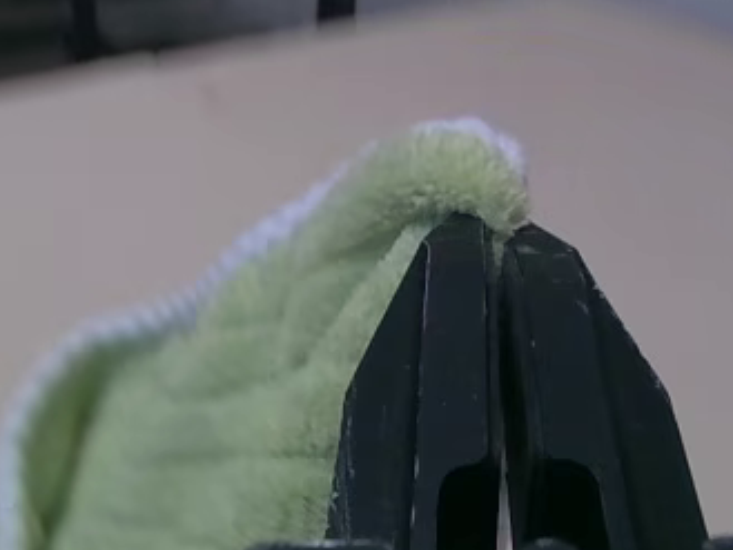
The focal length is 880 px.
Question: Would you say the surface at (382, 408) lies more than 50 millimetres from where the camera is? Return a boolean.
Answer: True

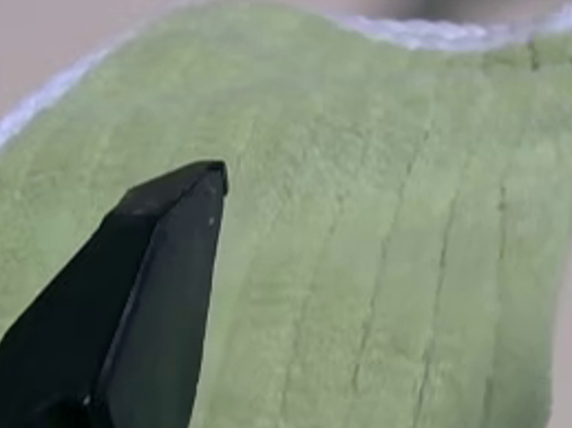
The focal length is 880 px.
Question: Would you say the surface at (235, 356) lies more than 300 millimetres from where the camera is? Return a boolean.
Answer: False

